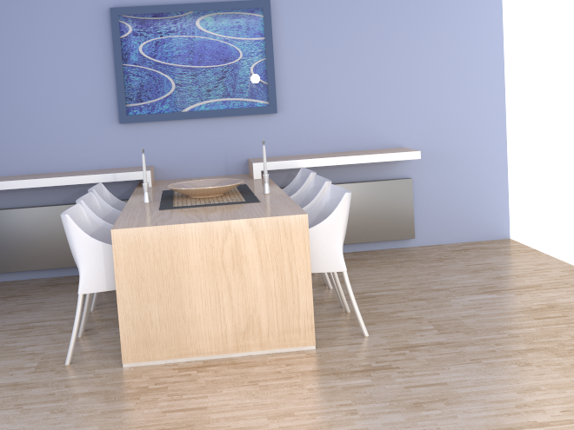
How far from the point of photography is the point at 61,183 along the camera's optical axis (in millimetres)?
5630

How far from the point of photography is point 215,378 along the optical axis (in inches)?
148

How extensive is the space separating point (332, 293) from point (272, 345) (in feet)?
3.95

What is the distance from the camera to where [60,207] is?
6.03 m

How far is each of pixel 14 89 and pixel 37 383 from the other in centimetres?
293

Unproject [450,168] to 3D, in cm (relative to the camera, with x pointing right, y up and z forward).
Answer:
(137, 39, 647)

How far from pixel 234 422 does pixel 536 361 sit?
1.49 metres

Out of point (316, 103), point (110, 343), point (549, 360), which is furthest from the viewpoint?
point (316, 103)

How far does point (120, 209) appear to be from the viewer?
558 centimetres

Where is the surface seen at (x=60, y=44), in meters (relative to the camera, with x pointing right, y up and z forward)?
(-1.77, 1.33, 5.92)

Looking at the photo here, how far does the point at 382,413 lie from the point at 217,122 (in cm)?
345

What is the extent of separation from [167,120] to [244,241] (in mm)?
2379

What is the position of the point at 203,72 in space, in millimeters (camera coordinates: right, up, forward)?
(-656, 1126, 6025)

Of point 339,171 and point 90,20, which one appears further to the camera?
point 339,171

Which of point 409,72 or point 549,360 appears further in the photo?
point 409,72

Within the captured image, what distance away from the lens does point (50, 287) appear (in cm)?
584

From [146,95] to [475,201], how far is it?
2.86 meters

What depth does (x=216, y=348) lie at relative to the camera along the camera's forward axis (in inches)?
158

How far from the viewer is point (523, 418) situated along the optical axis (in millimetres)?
3130

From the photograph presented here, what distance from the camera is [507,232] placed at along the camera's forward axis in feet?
21.7

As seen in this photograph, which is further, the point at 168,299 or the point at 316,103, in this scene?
the point at 316,103

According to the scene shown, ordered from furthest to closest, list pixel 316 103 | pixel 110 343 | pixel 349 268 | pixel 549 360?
pixel 316 103 > pixel 349 268 > pixel 110 343 > pixel 549 360

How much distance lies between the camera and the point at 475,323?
4367 mm
